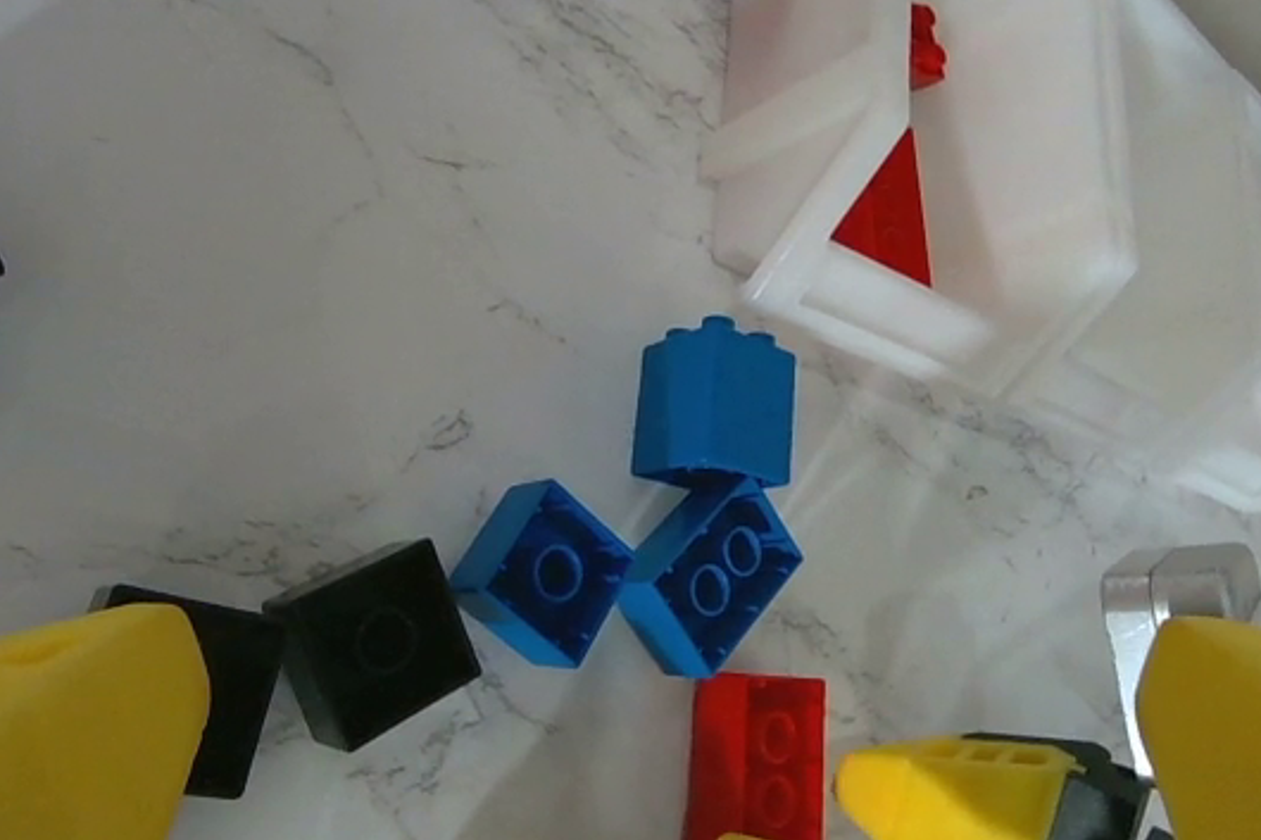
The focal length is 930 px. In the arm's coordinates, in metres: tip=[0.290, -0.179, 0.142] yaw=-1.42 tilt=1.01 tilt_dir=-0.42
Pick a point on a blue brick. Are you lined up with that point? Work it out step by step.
Blue brick: at (719, 386)
Where the gripper would land if it went straight down: (297, 642)
Error right in the image ≈ 0.099 m
Error up in the image ≈ 0.065 m
Image right, in the arm's axes = (cos(yaw), sin(yaw)) = (cos(-1.42), sin(-1.42)) = (0.150, -0.989)
Image up, in the arm's axes = (-sin(yaw), cos(yaw)) = (0.989, 0.150)
Move = error right × image right + error up × image up = 0.099 × (0.150, -0.989) + 0.065 × (0.989, 0.150) = (0.079, -0.088) m
New position = tip + move = (0.290, -0.179) + (0.079, -0.088) = (0.369, -0.267) m
Length of the move = √(0.079² + (-0.088)²) = 0.118 m
Lined up (within 0.02 m)? 0.118 ≥ 0.02, so no
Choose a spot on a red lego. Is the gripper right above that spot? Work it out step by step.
Red lego: at (755, 731)
Where the gripper would land if it went straight down: (297, 642)
Error right in the image ≈ 0.123 m
Error up in the image ≈ -0.023 m
Image right, in the arm's axes = (cos(yaw), sin(yaw)) = (cos(-1.42), sin(-1.42)) = (0.150, -0.989)
Image up, in the arm's axes = (-sin(yaw), cos(yaw)) = (0.989, 0.150)
Move = error right × image right + error up × image up = 0.123 × (0.150, -0.989) + (-0.023) × (0.989, 0.150) = (-0.004, -0.125) m
New position = tip + move = (0.290, -0.179) + (-0.004, -0.125) = (0.286, -0.304) m
Length of the move = √((-0.004)² + (-0.125)²) = 0.125 m
Lined up (within 0.02 m)? 0.125 ≥ 0.02, so no
